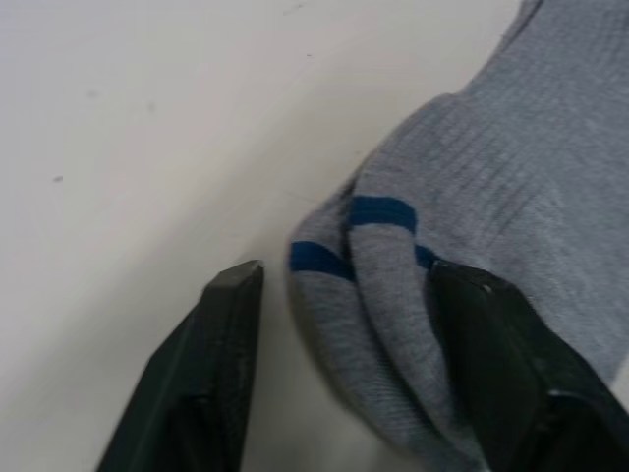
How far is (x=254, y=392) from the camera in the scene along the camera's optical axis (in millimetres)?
88

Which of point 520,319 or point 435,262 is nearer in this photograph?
point 520,319

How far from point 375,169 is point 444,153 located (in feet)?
0.068

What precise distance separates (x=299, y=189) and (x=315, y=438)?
0.063 m

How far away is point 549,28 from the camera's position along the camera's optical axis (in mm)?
132

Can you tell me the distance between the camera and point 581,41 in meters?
0.129

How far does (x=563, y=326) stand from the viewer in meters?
0.094

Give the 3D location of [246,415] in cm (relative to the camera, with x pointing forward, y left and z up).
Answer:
(7.2, 1.3, -3.4)

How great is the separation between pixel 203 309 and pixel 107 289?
39 mm

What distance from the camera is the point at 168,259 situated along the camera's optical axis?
0.327ft

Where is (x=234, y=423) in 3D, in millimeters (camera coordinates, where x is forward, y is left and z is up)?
(67, 14, -33)

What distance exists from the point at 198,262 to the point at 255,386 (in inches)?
1.35

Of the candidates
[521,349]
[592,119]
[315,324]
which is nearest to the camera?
[521,349]

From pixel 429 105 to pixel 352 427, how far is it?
87 mm

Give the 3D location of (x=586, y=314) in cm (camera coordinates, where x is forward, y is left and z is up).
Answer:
(9.6, -6.8, -2.0)

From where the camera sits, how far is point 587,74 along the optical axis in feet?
0.407

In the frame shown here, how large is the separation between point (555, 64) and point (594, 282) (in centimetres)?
7.1

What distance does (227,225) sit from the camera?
0.104 meters

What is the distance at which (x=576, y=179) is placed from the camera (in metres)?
0.109

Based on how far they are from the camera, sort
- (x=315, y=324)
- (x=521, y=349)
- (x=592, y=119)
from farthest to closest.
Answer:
(x=592, y=119)
(x=315, y=324)
(x=521, y=349)

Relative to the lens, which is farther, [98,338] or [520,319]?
[98,338]

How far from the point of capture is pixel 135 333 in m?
0.092
